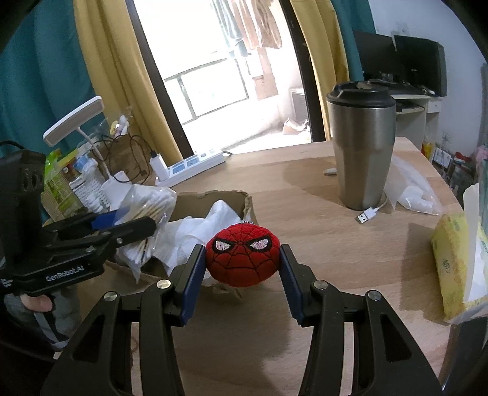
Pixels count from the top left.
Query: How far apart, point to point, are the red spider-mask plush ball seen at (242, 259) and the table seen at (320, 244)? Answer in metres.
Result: 0.152 metres
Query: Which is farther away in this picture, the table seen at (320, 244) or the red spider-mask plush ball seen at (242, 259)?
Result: The table
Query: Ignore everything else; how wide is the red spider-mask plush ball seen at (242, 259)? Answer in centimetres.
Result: 4.6 centimetres
